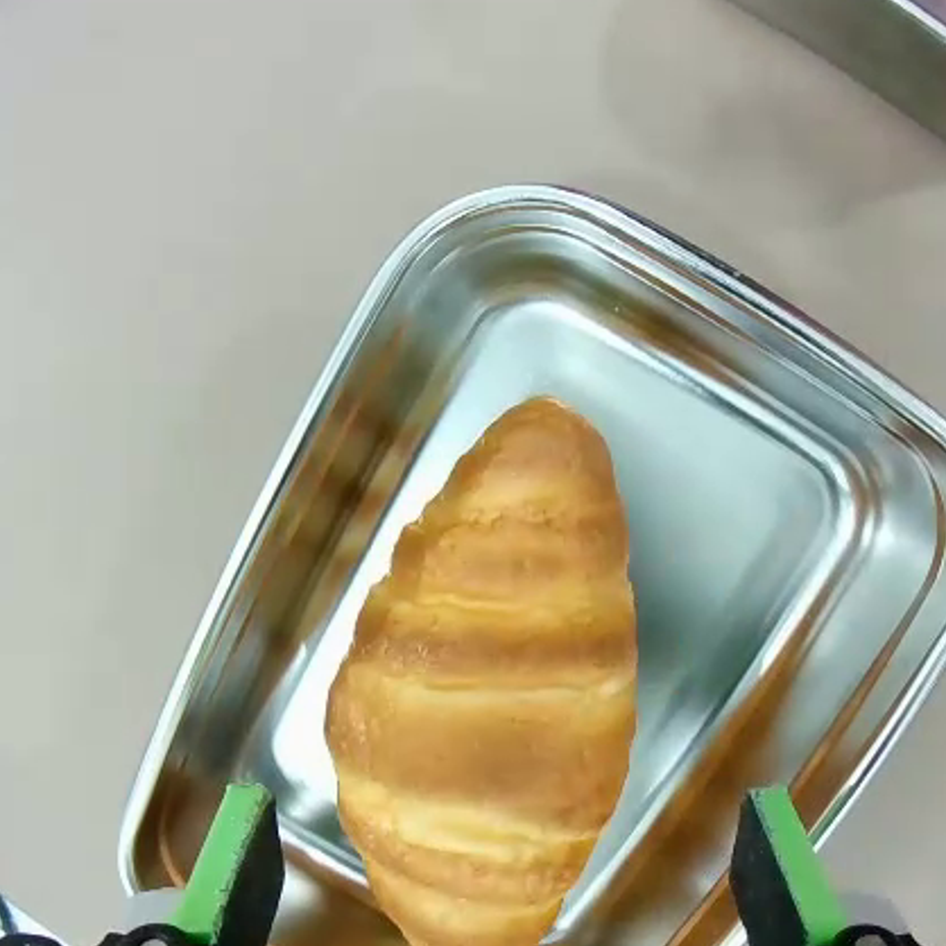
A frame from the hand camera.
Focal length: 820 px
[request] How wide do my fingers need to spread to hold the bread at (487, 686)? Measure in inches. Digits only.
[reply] 2.5
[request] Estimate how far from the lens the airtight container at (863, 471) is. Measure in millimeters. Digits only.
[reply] 178
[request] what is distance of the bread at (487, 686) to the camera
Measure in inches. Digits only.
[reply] 6.3
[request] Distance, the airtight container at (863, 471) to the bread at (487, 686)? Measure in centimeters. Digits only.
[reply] 9.9
